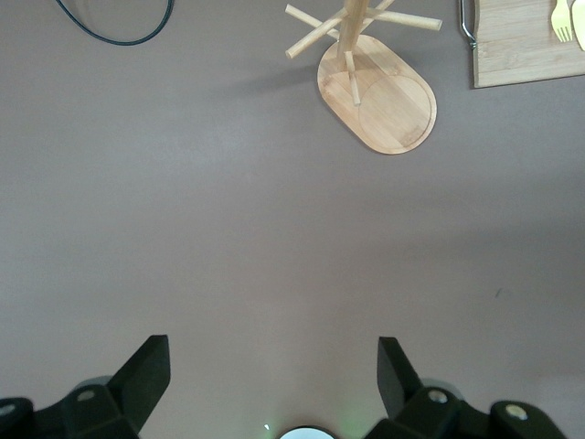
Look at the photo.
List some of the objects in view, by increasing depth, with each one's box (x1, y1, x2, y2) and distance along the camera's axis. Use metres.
- gold fork: [551, 0, 573, 42], 0.537 m
- wooden tray: [473, 0, 585, 88], 0.550 m
- wooden mug tree: [285, 0, 441, 154], 0.586 m
- wooden tray: [317, 35, 437, 155], 0.589 m

